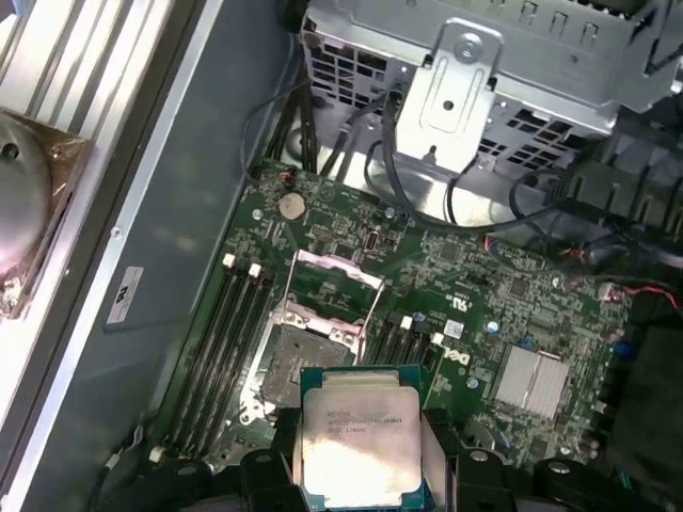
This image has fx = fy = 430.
The true width of the metal drive bracket at (451, 96) is 1.9 inches.
Measured along its longest side, the metal drive bracket at (451, 96) is about 3.4 inches.
The estimated depth of the metal drive bracket at (451, 96) from the camera is 9.6 inches.
